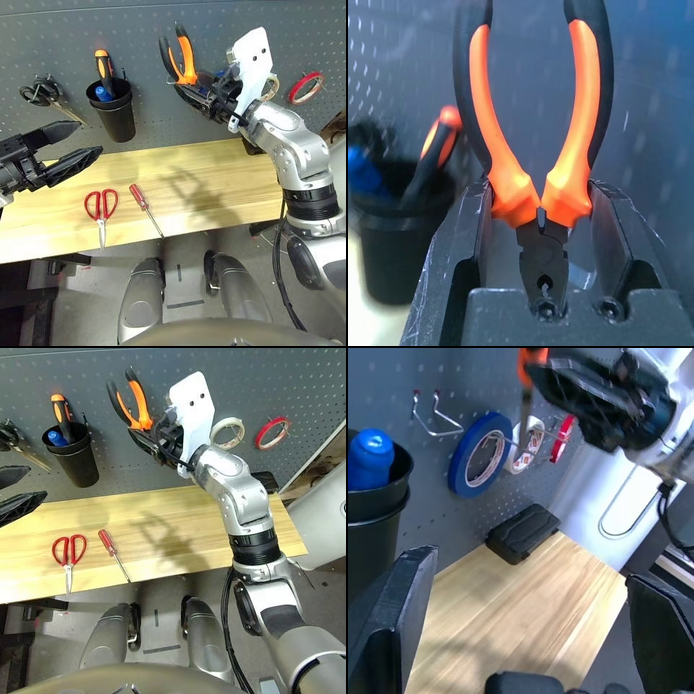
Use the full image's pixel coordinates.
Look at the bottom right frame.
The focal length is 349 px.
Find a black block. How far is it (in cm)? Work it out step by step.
Pixel: (522, 533)
Edges: (509, 517), (536, 548)
Size in the image = √((536 - 509)² + (548 - 517)²) = 41 px
Physical size ≈ 8.6 cm
Distance = focal length × physical size / size in the image = 349 × 8.6 / 41 = 73.2 cm
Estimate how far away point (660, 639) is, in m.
0.10
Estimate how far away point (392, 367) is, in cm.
27.1
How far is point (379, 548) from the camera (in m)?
0.19
